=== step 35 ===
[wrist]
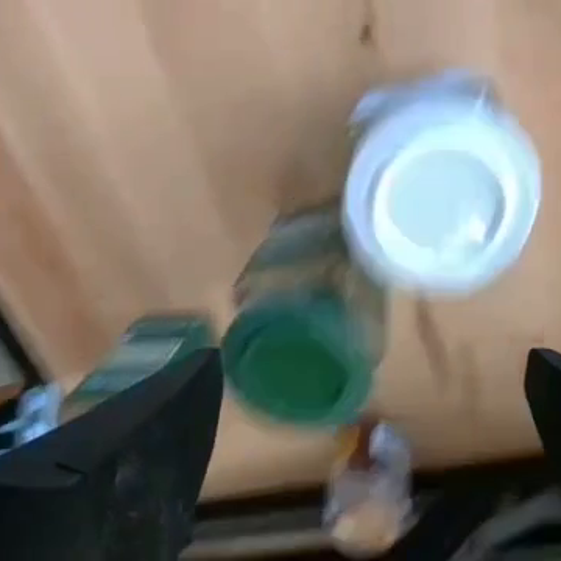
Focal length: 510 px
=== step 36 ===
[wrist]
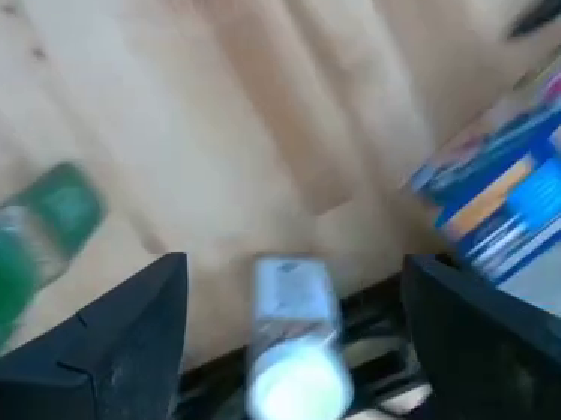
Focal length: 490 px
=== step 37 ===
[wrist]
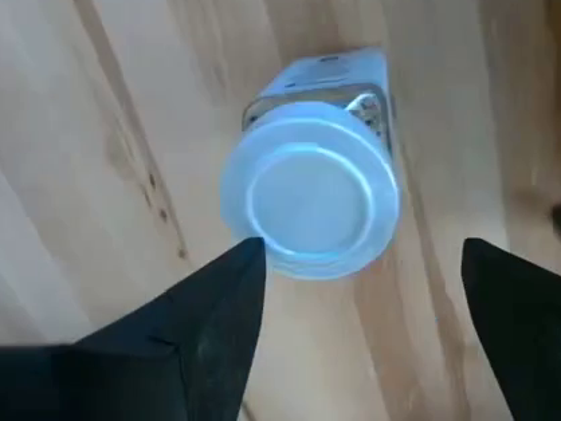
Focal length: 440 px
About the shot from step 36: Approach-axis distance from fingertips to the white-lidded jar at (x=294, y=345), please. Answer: ~9 cm
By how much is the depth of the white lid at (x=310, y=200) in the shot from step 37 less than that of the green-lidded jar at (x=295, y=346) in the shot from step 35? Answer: 4 cm
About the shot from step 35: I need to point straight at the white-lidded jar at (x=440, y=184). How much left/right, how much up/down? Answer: 2 cm right and 4 cm up
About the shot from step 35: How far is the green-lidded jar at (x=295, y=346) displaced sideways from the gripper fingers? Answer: 2 cm left
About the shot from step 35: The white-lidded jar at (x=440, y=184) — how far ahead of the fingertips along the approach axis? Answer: ~2 cm
